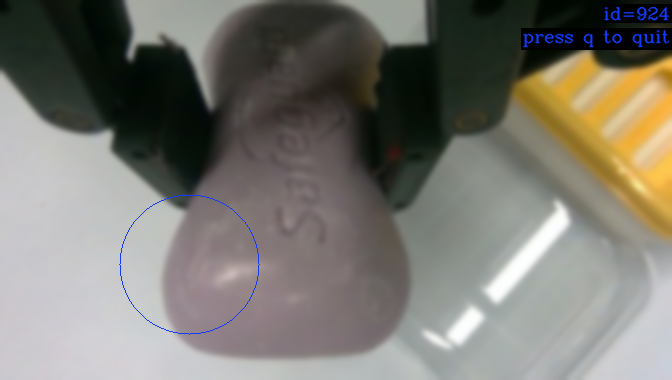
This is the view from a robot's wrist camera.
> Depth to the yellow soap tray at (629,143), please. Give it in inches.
6.4 inches
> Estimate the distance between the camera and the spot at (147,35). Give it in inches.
7.2 inches
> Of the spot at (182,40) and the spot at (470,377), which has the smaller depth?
the spot at (470,377)
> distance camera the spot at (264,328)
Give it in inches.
2.6 inches
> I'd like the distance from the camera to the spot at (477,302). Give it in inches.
6.4 inches
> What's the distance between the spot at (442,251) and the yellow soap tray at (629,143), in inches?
3.6 inches
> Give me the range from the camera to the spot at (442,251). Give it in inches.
6.5 inches
